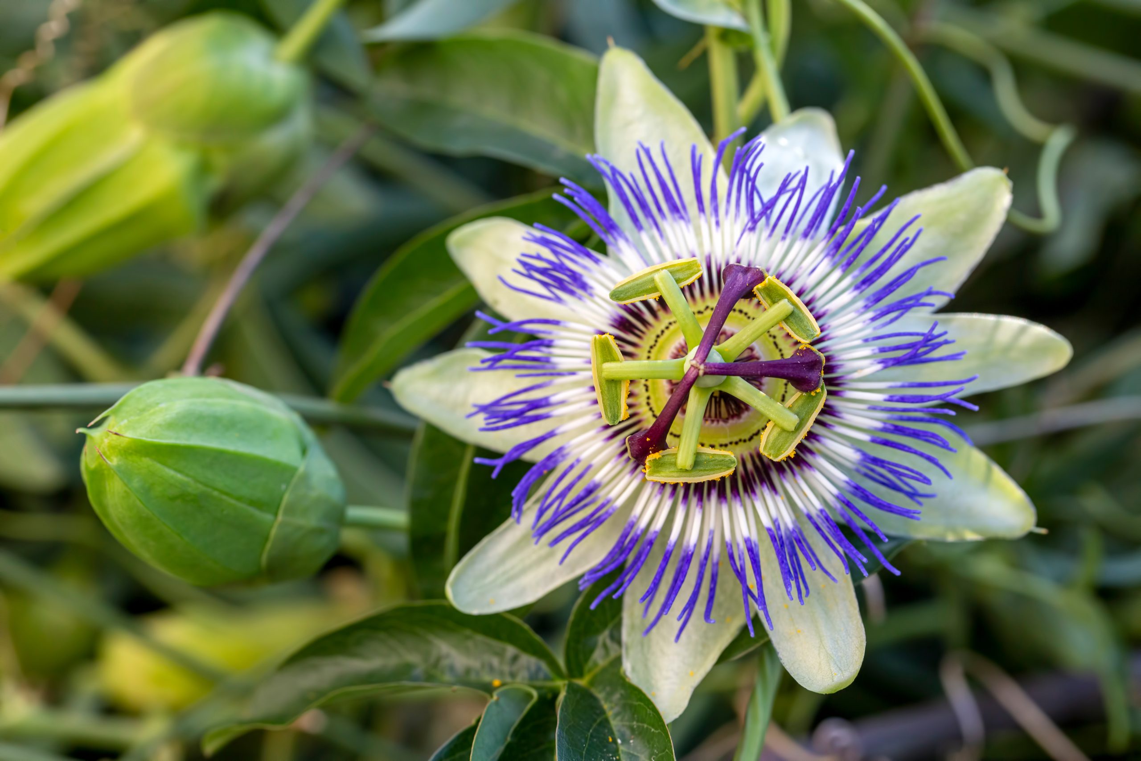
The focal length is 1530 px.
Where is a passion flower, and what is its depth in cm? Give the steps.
Location: (730, 386)
Edges: (447, 586), (1009, 199)
Size in the image = sqrt((1009 - 447)**2 + (586 - 199)**2) = 682 px
True size ~ 8.9 cm
Depth = focal length * true size / size in the image = 1530 * 8.9 / 682 = 20.0 cm
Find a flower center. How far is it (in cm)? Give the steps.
Location: (712, 371)
Edges: (602, 414), (817, 330)
Size in the image = sqrt((817 - 602)**2 + (414 - 330)**2) = 231 px
True size ~ 2.9 cm
Depth = focal length * true size / size in the image = 1530 * 2.9 / 231 = 19.2 cm
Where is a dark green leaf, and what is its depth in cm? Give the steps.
Location: (395, 664)
Edges: (207, 736), (532, 633)
Size in the image = sqrt((532 - 207)**2 + (736 - 633)**2) = 341 px
True size ~ 4.6 cm
Depth = focal length * true size / size in the image = 1530 * 4.6 / 341 = 20.6 cm
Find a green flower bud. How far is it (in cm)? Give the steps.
Location: (214, 483)
Edges: (81, 430), (339, 528)
Size in the image = sqrt((339 - 81)**2 + (528 - 430)**2) = 276 px
True size ~ 3.6 cm
Depth = focal length * true size / size in the image = 1530 * 3.6 / 276 = 20.0 cm
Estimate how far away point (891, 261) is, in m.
0.194
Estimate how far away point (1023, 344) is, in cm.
19.8
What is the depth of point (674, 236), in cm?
20.4
